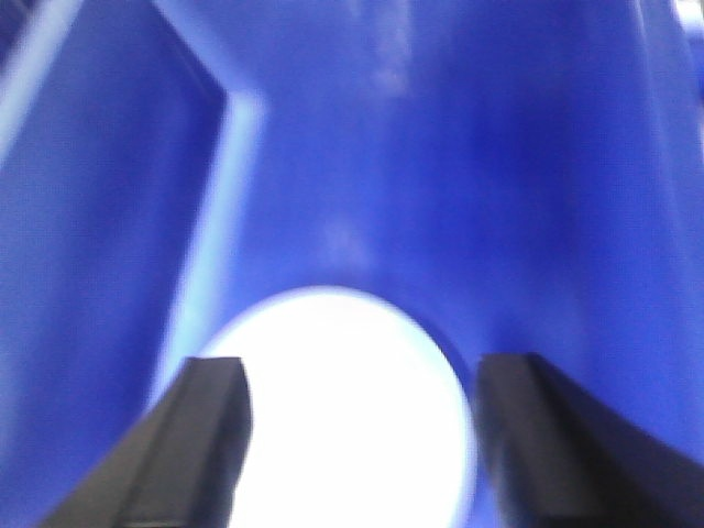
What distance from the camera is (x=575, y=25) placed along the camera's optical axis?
0.366 meters

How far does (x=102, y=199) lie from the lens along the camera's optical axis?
14.11 inches

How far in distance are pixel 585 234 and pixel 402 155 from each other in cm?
14.7

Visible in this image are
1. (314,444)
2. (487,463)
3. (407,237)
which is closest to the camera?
(487,463)

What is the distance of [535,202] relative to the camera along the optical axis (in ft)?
1.234

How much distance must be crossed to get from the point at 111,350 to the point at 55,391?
0.149 feet

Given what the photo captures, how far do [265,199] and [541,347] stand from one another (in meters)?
0.230

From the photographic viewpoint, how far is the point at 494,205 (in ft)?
1.264

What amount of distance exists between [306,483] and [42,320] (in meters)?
0.184

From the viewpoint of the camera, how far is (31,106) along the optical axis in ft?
0.991

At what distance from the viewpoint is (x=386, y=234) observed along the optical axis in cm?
39.6

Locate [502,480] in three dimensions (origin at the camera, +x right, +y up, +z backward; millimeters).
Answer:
(25, -39, -92)

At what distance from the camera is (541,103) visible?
0.400m

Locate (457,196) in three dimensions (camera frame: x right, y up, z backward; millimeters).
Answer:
(77, 36, -396)

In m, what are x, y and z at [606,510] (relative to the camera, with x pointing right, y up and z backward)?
(0.031, -0.032, -0.067)

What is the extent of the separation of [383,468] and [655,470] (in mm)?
283

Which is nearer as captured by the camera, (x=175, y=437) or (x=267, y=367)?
(x=175, y=437)

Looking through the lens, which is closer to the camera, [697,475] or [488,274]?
[697,475]

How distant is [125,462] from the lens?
8.1cm

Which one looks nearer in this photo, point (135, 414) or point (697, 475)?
point (697, 475)

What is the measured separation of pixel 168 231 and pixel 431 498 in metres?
0.266

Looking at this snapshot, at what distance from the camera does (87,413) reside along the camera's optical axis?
34.4cm

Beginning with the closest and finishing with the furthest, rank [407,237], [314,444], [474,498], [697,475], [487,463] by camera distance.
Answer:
1. [697,475]
2. [487,463]
3. [474,498]
4. [314,444]
5. [407,237]
